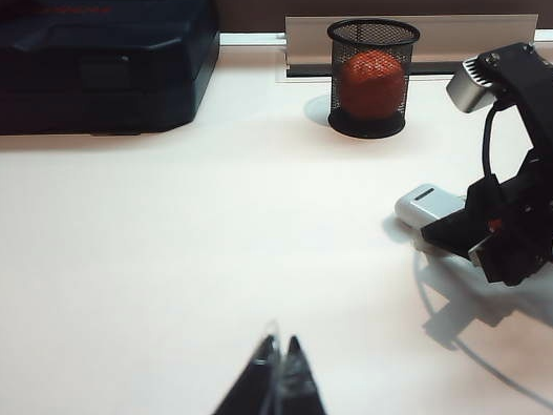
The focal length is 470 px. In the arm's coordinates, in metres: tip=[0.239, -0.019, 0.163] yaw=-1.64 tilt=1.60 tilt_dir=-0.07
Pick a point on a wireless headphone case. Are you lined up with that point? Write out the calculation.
Wireless headphone case: at (427, 205)
Spot straight below the gripper: below the image
Offset right in the image ≈ 0.079 m
Offset up in the image ≈ 0.232 m
Image right, in the arm's axes = (cos(yaw), sin(yaw)) = (cos(-1.64), sin(-1.64)) = (-0.069, -0.998)
Image up, in the arm's axes = (-sin(yaw), cos(yaw)) = (0.998, -0.069)
Move = offset right × image right + offset up × image up = 0.079 × (-0.069, -0.998) + 0.232 × (0.998, -0.069) = (0.226, -0.095) m
Goal = tip + move = (0.239, -0.019) + (0.226, -0.095) = (0.465, -0.114) m
Distance to move = √(0.226² + (-0.095)²) = 0.245 m
Lined up (within 0.02 m)? 0.245 ≥ 0.02, so no
